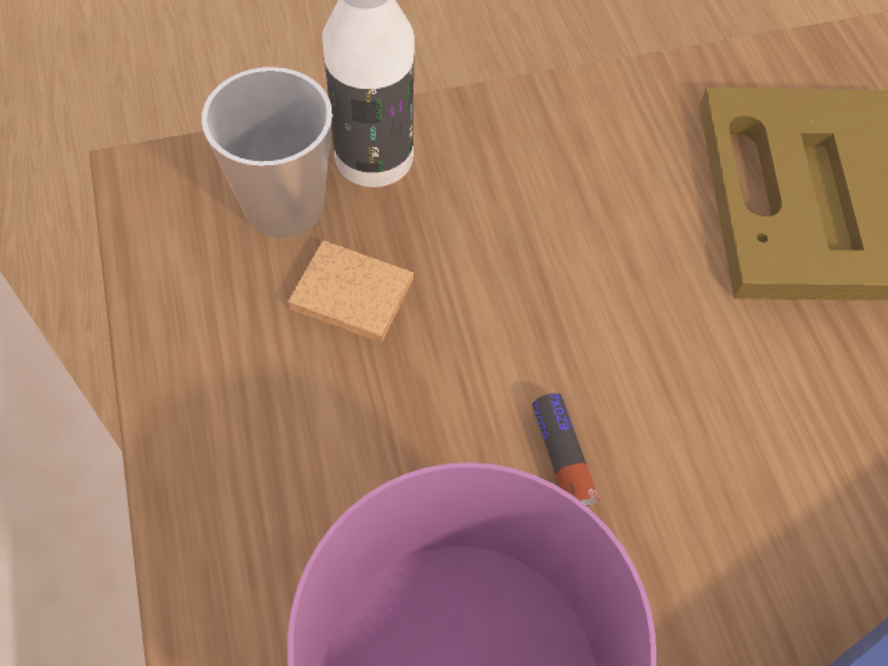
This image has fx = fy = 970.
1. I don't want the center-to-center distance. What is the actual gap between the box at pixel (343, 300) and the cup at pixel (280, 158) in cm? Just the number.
1.7
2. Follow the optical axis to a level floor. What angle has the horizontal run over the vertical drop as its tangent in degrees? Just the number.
29
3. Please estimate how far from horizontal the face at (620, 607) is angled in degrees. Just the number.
88
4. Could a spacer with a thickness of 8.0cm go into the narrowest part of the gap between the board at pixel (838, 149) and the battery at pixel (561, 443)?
yep
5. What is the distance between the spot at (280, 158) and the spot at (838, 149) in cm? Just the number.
37.1
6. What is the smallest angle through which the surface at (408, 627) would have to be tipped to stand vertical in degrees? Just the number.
90
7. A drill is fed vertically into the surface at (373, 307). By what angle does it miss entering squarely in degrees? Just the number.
0
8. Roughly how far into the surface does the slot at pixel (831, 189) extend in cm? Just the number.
1.4
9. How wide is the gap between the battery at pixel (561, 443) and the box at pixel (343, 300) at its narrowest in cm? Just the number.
9.8
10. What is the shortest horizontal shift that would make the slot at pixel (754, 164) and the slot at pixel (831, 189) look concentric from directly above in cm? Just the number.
5.1
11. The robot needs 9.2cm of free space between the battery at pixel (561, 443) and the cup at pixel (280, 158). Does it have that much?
yep
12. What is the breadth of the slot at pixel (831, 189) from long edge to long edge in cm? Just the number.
2.3
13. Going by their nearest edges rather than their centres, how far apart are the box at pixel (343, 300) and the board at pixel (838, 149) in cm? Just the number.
20.2
